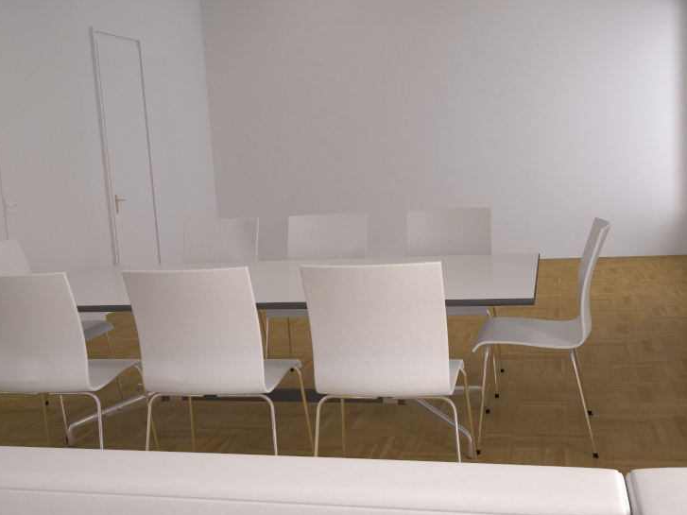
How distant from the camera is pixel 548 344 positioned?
134 inches

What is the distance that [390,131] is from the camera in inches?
359

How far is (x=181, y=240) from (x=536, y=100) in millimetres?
3967

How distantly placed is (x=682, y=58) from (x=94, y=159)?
18.8ft

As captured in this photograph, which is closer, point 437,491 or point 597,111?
point 437,491

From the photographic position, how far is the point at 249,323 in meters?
2.94

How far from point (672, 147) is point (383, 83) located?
305cm

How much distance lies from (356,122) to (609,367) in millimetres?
5156

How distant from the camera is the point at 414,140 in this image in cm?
907

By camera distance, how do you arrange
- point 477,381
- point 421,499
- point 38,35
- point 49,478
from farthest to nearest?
point 38,35, point 477,381, point 49,478, point 421,499

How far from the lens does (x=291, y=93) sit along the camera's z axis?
932cm

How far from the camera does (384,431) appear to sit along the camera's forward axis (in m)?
3.86

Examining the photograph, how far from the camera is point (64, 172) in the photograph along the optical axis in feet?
21.1

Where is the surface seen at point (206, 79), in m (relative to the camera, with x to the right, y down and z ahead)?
(-1.56, -2.02, 9.54)

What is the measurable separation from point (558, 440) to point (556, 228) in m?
5.51

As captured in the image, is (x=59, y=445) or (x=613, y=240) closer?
(x=59, y=445)

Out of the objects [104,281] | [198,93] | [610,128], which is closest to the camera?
[104,281]

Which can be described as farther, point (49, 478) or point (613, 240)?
point (613, 240)

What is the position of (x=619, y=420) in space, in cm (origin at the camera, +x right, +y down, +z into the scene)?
(126, 74, 381)

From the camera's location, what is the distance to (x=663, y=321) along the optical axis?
568 centimetres

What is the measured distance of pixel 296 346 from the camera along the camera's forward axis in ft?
18.5

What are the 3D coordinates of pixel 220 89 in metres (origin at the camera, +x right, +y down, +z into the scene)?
(-1.39, -1.91, 9.52)

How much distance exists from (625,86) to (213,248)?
17.3ft
